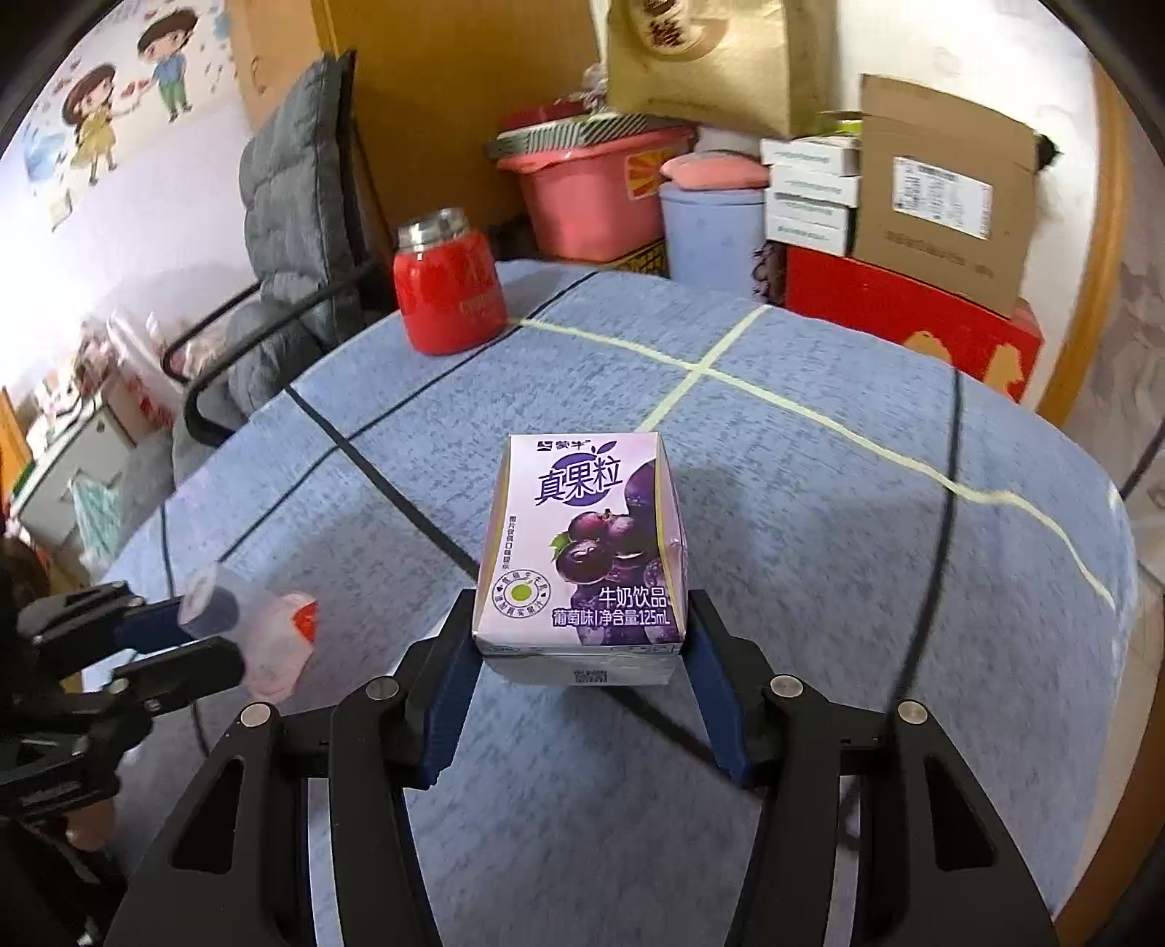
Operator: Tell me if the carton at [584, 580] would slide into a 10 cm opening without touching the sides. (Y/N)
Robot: Y.
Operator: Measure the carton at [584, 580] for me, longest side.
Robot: Approximately 7.3 cm.
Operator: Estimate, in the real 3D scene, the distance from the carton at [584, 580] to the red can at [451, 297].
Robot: Approximately 25.9 cm.
